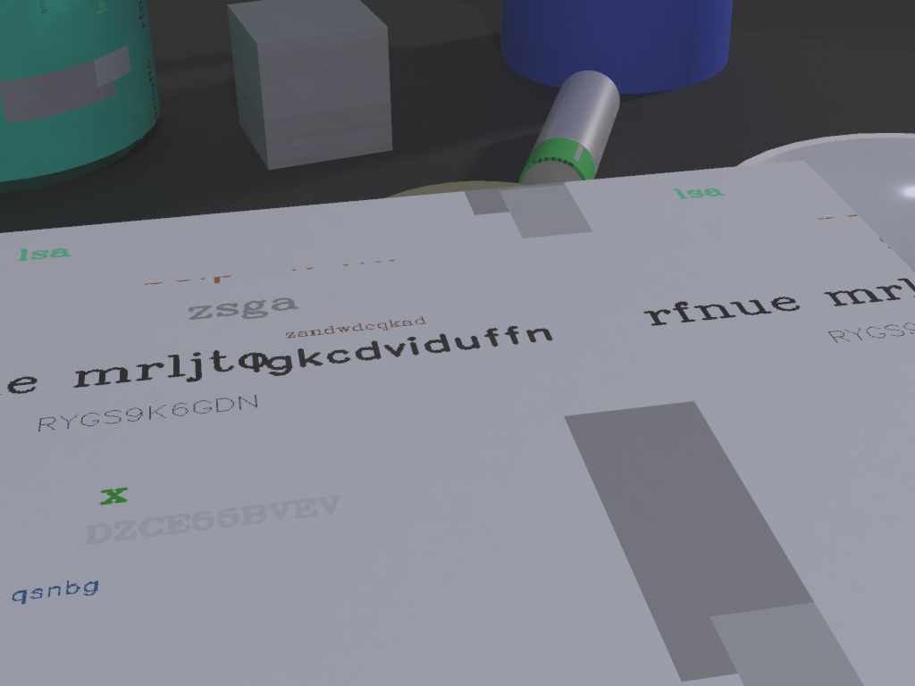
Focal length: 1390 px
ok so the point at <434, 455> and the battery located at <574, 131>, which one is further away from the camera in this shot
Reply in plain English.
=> As for the point at <434, 455> and the battery located at <574, 131>, the farther away is the battery located at <574, 131>.
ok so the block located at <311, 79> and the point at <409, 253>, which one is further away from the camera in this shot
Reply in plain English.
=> As for the block located at <311, 79> and the point at <409, 253>, the farther away is the block located at <311, 79>.
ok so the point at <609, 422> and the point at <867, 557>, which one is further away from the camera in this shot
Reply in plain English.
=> As for the point at <609, 422> and the point at <867, 557>, the farther away is the point at <609, 422>.
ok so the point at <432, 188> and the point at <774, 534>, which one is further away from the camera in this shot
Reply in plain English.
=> As for the point at <432, 188> and the point at <774, 534>, the farther away is the point at <432, 188>.
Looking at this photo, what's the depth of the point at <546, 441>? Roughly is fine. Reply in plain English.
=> The picture puts the point at <546, 441> at a depth of 17cm.
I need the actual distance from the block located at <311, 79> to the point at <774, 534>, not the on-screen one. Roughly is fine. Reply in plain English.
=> Measured in 3D, the distance from the block located at <311, 79> to the point at <774, 534> is 26cm.
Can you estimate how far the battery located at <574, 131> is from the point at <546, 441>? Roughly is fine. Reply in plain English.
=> The actual distance between the point at <546, 441> and the battery located at <574, 131> is close to 21cm.
